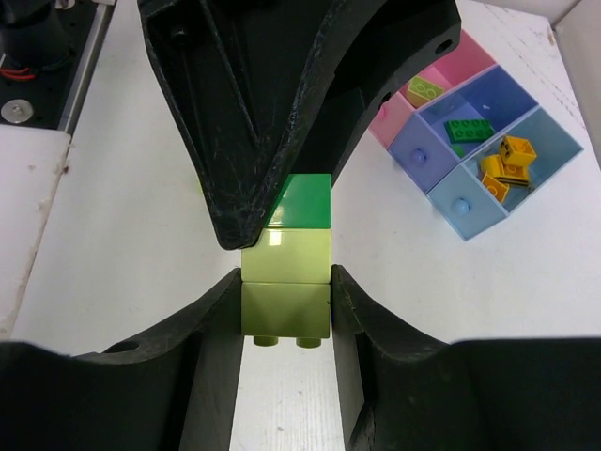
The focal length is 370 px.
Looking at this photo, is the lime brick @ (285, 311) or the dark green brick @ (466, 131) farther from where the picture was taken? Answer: the dark green brick
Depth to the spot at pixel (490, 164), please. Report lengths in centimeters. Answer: 46.1 cm
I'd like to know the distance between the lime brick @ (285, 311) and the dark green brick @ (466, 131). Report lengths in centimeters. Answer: 45.1 cm
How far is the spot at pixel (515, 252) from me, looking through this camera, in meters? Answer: 0.449 m
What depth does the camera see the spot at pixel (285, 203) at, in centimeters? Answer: 13.1 cm
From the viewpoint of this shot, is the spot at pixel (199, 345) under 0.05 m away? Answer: no
